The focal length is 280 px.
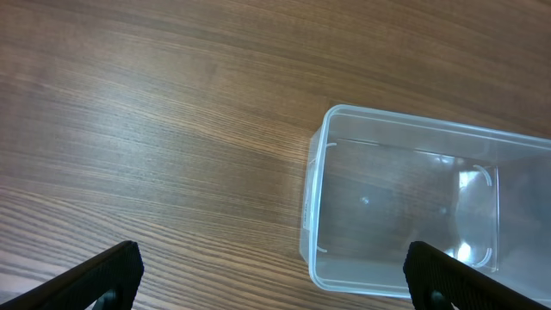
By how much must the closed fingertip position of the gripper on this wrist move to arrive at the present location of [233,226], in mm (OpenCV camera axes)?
(-52, 56, 257)

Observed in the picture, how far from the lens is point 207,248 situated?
1.130ft

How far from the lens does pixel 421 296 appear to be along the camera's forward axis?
0.09 metres

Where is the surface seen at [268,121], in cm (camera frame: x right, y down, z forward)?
(-1.1, -4.6, 37.8)

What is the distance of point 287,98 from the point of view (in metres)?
0.39

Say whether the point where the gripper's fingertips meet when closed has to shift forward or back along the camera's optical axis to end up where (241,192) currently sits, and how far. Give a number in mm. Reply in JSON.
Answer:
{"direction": "forward", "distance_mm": 265}

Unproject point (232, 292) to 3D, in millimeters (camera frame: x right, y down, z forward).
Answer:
(-54, 167, 341)

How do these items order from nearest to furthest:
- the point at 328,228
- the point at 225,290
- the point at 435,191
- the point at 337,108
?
the point at 337,108, the point at 225,290, the point at 328,228, the point at 435,191

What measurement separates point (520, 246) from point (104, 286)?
527mm

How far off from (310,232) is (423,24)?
0.38 metres

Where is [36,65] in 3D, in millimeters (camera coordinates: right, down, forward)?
(-303, -115, 349)

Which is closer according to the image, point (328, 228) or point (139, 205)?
point (139, 205)

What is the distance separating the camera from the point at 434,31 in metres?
0.44

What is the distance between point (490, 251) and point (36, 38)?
677 millimetres

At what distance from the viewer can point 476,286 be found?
0.06 m

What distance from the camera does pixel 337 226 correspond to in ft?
1.21

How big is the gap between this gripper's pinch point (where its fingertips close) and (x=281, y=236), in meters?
0.27

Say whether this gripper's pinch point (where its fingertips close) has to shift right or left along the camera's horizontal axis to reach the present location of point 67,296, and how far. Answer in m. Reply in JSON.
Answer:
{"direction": "left", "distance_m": 0.046}

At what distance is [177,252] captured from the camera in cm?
33.9

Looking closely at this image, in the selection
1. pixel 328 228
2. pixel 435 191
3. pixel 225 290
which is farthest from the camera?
pixel 435 191

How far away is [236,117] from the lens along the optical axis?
14.70 inches

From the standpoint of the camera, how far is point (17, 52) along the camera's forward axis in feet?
1.14

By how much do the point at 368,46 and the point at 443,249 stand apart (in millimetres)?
311

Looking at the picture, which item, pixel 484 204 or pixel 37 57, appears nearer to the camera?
pixel 37 57

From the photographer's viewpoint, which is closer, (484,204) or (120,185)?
(120,185)

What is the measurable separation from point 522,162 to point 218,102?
464 millimetres

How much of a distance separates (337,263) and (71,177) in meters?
0.35
